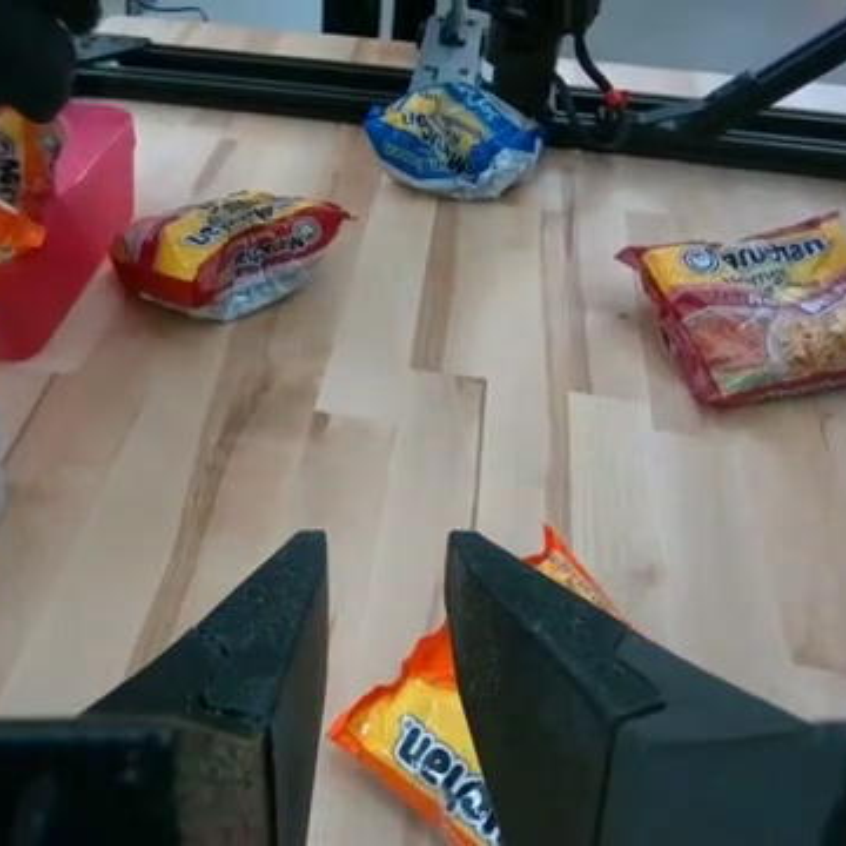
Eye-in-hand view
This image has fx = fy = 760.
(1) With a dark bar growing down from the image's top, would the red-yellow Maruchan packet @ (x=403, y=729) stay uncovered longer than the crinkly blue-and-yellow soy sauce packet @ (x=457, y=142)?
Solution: yes
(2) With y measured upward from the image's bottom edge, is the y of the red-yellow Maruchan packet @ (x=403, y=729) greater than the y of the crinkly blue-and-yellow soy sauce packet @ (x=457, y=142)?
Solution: no
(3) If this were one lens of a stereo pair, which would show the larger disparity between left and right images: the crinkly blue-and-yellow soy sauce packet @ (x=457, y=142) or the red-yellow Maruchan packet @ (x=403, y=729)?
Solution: the red-yellow Maruchan packet
